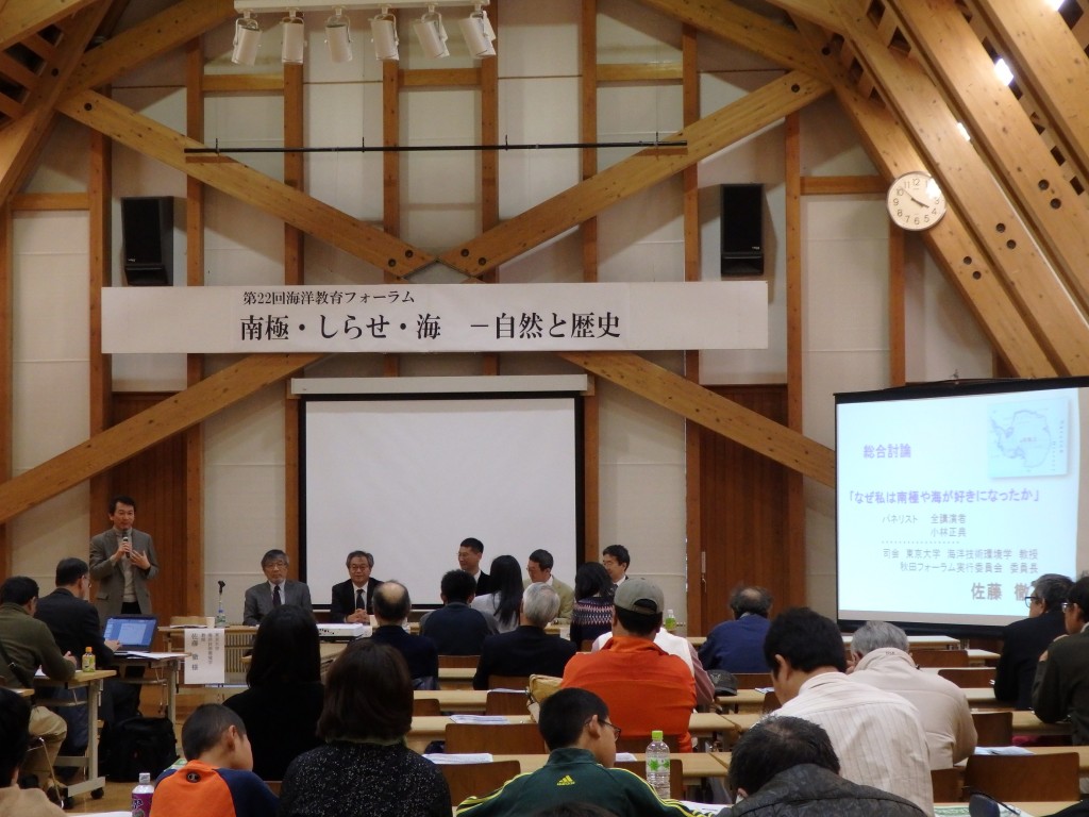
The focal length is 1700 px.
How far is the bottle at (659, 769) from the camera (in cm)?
470.0
